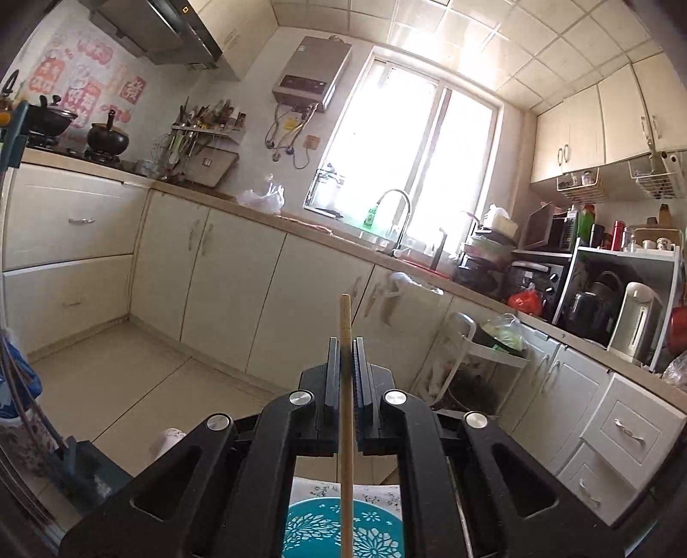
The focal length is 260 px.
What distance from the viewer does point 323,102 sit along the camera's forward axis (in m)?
1.346

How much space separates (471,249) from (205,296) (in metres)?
1.384

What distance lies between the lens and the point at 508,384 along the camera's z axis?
932 millimetres

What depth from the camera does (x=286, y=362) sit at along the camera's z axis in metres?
1.116

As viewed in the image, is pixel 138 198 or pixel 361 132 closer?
pixel 138 198

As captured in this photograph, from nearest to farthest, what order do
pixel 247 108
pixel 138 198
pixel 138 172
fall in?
pixel 138 198 < pixel 138 172 < pixel 247 108

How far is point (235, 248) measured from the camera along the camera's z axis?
1050 mm

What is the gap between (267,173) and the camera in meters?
1.523

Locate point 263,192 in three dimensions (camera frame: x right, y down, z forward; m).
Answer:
(-0.386, -0.432, 1.223)

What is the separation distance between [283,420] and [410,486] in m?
0.041

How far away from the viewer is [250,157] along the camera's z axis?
1498 mm

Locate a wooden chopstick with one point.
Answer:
(345, 412)

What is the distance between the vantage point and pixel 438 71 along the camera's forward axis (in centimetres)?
148.0

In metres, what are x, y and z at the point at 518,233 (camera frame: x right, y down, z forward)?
(1.198, -0.308, 1.481)

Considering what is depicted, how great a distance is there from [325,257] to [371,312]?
0.960 ft

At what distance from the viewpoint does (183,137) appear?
4.314 ft

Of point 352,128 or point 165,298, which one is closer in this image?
point 165,298

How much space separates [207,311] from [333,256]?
62.7cm

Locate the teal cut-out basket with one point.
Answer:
(315,531)
